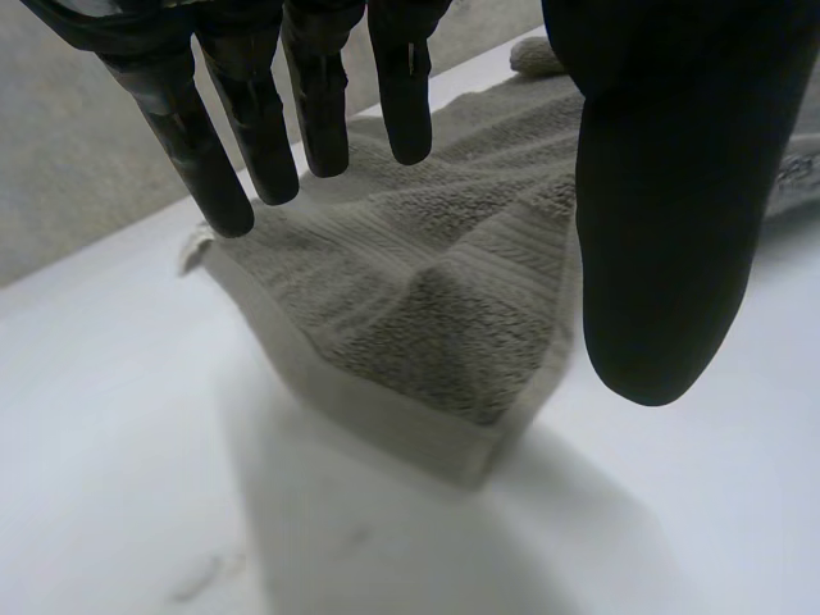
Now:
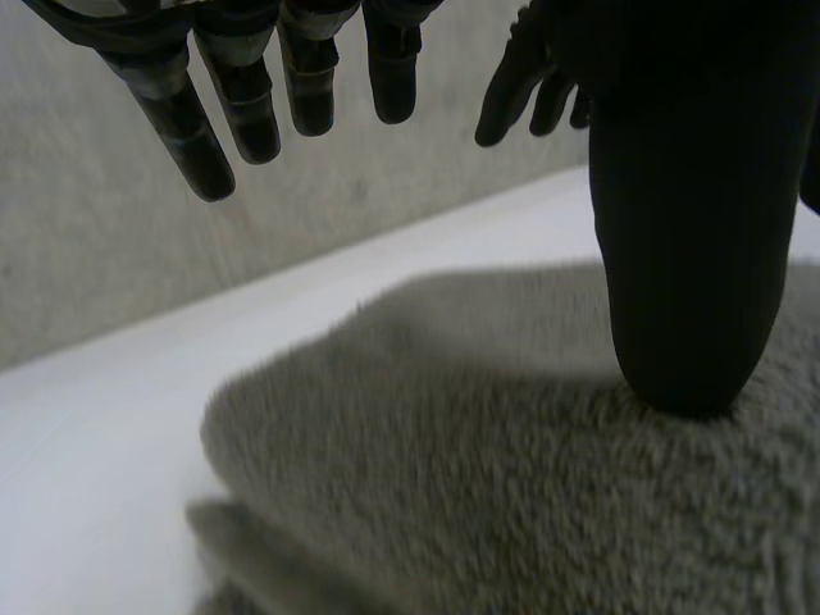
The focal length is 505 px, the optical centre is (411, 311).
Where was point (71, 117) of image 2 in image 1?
out of view
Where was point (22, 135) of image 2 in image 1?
out of view
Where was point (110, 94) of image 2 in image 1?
out of view
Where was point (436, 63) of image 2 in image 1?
out of view
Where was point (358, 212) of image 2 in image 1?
[462, 28]
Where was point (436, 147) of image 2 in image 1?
out of view
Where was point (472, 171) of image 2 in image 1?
out of view
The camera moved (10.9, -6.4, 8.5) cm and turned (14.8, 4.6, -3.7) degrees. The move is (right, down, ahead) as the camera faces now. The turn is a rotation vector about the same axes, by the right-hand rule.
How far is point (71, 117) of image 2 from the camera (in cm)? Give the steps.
Same point in image 1: out of view, so can't triangulate
Depth by eye ≈ 53.5 cm
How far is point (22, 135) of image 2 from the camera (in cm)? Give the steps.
Same point in image 1: out of view, so can't triangulate
Depth by eye ≈ 51.7 cm
